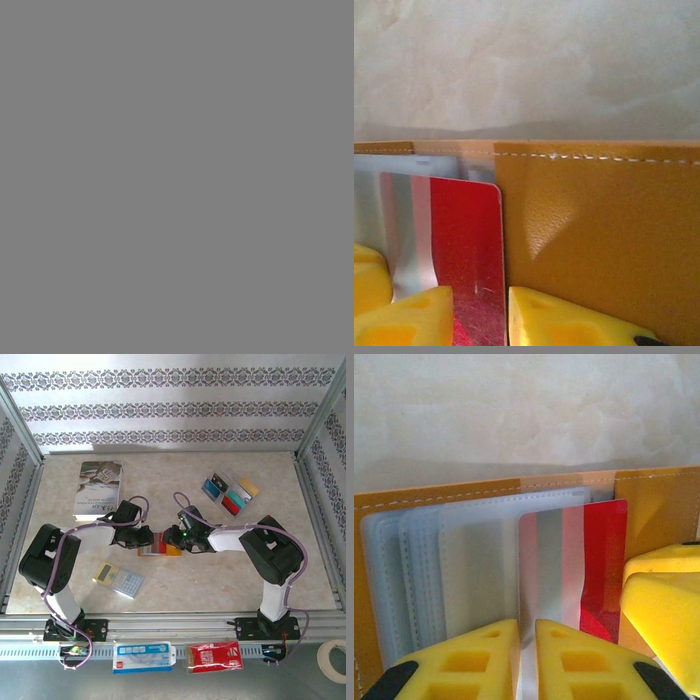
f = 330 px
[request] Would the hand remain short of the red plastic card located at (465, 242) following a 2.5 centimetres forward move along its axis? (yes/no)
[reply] No
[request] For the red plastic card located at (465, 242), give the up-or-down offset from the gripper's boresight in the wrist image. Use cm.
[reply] 1.3 centimetres up
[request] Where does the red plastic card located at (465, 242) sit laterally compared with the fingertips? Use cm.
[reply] 0.5 centimetres to the left
